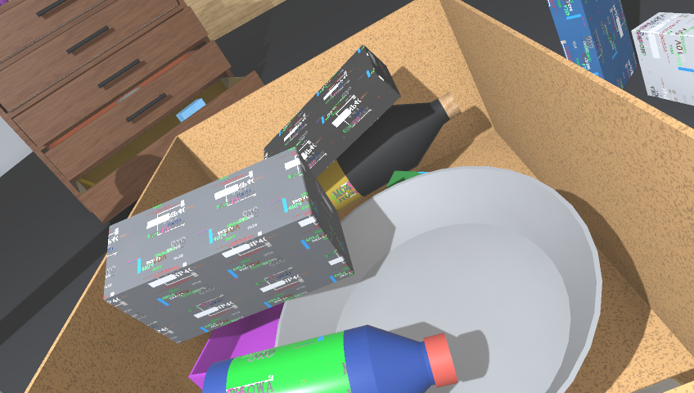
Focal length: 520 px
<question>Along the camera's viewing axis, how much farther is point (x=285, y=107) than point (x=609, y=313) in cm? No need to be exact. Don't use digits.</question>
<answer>Twenty-nine centimetres</answer>
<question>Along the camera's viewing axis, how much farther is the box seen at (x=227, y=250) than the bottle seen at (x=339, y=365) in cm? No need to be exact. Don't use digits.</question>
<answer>Six centimetres</answer>
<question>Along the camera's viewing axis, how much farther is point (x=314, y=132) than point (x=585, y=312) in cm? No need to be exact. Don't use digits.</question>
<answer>Twenty-five centimetres</answer>
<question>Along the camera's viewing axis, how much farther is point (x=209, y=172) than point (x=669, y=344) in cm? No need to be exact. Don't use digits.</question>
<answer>Thirty-seven centimetres</answer>
